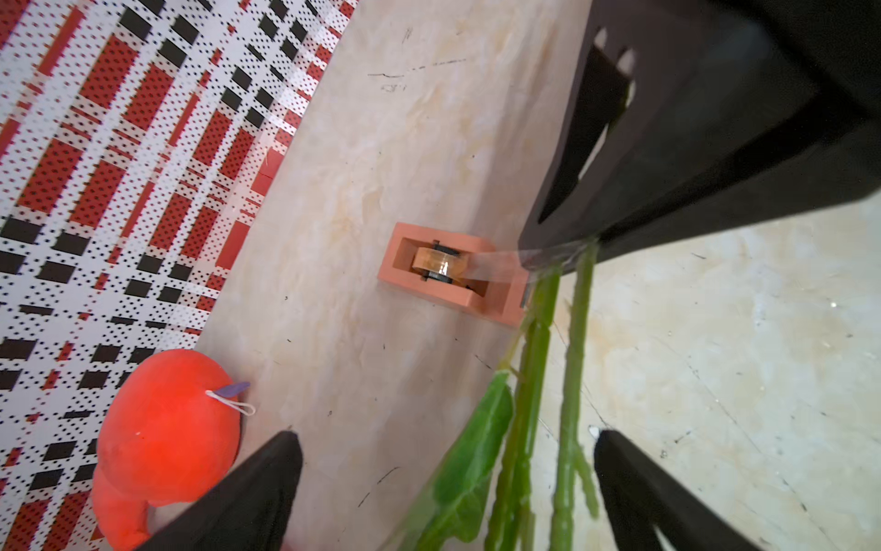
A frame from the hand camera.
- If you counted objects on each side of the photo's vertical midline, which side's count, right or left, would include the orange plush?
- left
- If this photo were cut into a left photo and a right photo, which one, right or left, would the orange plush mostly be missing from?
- right
